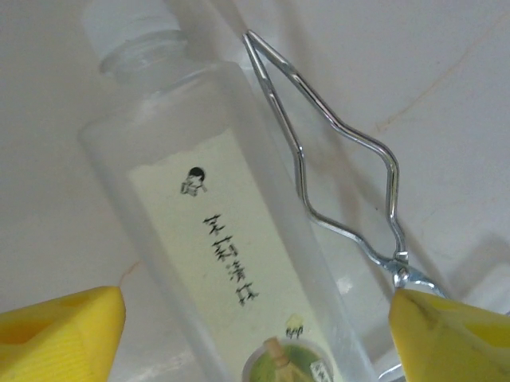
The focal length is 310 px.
Move the jaws to point at the frosted bottle @ (224, 239): how far each way? (Unit: cm)
1.0 cm left, 1.8 cm up
What's the depth to the frosted bottle @ (224, 239)?
A. 3.0 cm
B. 5.2 cm
C. 9.3 cm
D. 16.4 cm
C. 9.3 cm
